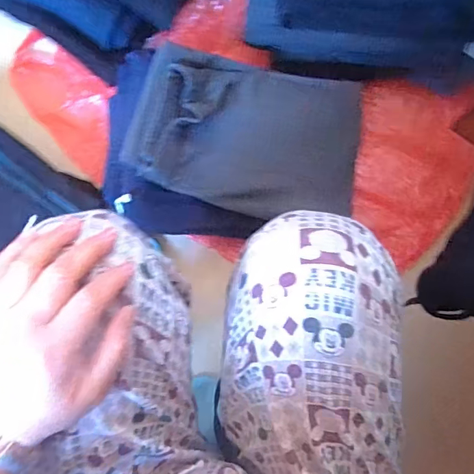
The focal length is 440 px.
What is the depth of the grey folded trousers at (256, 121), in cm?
63.5
